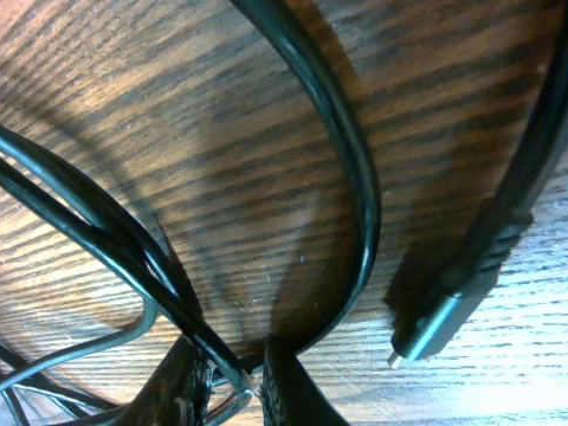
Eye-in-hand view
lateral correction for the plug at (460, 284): right
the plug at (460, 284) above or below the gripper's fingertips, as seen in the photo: above
